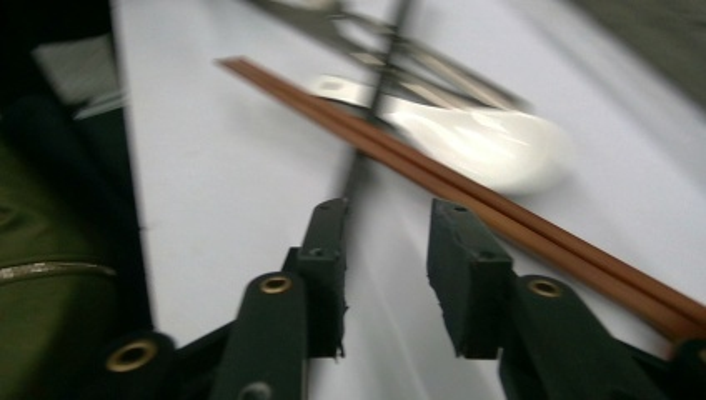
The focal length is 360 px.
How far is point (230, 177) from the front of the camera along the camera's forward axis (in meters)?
0.18

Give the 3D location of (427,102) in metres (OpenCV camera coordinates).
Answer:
(0.039, -0.051, 0.189)

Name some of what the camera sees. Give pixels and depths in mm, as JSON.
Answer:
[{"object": "brown chopsticks", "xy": [467, 189], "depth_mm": 144}]

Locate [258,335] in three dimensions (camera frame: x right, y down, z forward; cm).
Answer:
(-1.3, 1.9, 5.1)

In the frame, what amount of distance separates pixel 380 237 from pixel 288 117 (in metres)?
0.09

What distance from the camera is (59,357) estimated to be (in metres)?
0.16

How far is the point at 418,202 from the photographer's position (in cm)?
16.5

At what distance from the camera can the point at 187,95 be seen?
8.57 inches

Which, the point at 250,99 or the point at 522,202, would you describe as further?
the point at 250,99

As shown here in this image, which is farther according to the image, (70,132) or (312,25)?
(70,132)

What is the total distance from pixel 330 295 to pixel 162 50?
0.24 metres

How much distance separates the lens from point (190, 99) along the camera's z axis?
0.22 meters

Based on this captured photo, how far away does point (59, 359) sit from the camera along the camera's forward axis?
0.532 ft

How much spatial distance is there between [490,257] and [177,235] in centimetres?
14.9

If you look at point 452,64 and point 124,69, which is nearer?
point 452,64

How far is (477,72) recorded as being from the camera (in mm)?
200

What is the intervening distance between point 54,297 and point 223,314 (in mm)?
90

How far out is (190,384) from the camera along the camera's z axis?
55 mm
